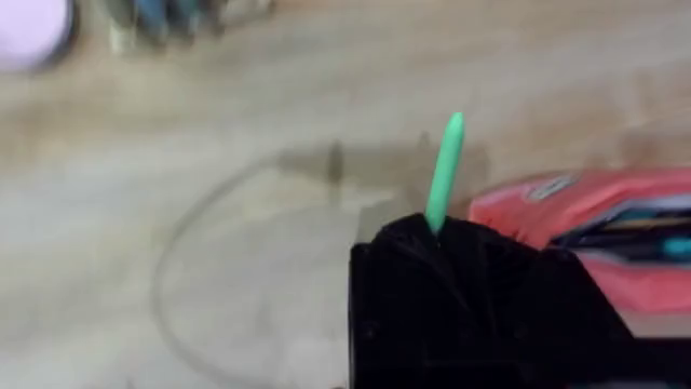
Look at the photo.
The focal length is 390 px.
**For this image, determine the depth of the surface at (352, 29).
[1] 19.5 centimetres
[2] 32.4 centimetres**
[2]

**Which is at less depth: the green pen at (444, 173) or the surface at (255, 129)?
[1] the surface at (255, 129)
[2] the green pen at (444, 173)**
[2]

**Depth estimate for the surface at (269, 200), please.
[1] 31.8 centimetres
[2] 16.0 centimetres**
[1]

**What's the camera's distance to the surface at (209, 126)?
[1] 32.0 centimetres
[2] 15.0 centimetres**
[1]

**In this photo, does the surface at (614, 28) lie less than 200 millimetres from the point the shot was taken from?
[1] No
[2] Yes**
[1]

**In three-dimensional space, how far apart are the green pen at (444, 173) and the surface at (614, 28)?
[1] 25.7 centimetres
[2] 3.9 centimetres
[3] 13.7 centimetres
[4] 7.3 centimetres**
[1]

